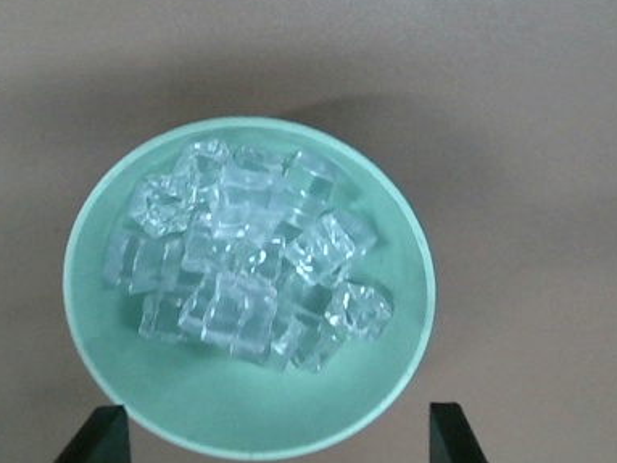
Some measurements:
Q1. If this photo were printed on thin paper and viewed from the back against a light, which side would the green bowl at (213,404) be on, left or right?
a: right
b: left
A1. a: right

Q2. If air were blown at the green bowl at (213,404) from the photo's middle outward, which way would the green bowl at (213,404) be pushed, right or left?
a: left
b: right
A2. a: left

